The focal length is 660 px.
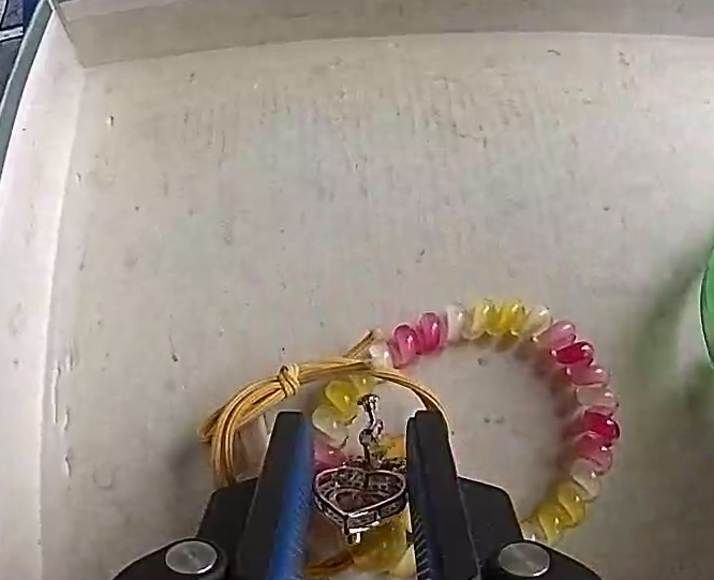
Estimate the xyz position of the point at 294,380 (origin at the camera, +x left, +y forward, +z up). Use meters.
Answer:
(0.013, 0.141, -0.019)

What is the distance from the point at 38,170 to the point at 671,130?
0.605 ft

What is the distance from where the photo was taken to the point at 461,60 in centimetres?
19.1

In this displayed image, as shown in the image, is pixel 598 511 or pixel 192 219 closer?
pixel 598 511

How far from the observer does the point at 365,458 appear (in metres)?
0.13

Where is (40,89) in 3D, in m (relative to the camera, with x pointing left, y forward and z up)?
(0.090, 0.166, 0.056)

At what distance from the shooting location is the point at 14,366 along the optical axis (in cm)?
14.5

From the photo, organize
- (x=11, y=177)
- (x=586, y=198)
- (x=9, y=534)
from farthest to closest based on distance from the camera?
(x=586, y=198)
(x=11, y=177)
(x=9, y=534)

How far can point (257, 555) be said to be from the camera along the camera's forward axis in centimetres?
7.9

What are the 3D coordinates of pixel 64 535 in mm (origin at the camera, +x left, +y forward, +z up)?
(70, 141, -60)

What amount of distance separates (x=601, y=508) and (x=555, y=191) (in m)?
0.08

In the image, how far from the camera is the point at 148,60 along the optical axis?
0.19 metres

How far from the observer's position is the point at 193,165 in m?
0.18

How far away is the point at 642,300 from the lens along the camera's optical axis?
160 millimetres

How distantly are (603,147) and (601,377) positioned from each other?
71 millimetres

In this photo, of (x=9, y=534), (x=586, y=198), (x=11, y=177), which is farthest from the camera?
(x=586, y=198)

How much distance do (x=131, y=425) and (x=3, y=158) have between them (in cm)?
7.5

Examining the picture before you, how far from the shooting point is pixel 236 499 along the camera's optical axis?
9.4 centimetres

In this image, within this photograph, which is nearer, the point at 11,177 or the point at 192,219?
the point at 11,177

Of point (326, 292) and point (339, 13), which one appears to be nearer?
point (326, 292)

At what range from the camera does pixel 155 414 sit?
15.2 cm

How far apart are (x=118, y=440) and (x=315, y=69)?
0.390 ft

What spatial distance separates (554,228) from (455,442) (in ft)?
0.20
